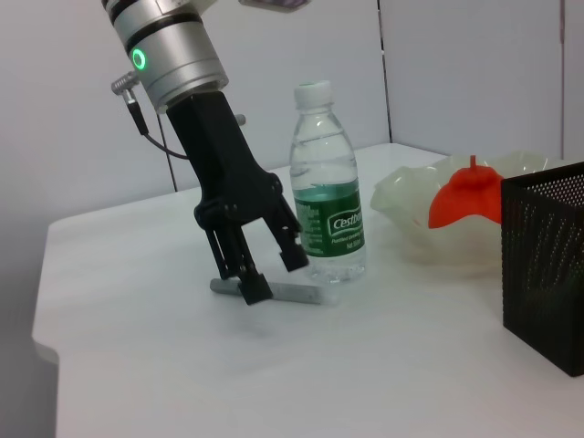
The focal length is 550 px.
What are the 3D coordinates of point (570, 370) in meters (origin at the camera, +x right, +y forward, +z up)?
(0.164, 0.335, -0.091)

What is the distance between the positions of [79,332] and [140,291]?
78mm

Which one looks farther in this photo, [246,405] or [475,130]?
[475,130]

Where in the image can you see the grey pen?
(275, 292)

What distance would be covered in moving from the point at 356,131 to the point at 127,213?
0.423 metres

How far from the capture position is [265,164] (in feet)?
3.132

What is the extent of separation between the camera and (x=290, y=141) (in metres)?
0.957

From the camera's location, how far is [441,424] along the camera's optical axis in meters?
0.316

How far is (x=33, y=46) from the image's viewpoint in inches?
31.05

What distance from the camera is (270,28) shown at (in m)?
0.892

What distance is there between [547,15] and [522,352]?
421mm

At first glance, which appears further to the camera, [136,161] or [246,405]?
[136,161]

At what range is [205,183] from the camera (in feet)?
1.276

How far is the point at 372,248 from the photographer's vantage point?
567 mm

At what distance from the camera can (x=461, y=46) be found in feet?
2.523

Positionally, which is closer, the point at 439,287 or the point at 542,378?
the point at 542,378

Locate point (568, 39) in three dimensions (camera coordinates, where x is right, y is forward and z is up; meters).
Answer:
(0.290, 0.601, 0.194)

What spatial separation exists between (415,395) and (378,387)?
2.4 cm
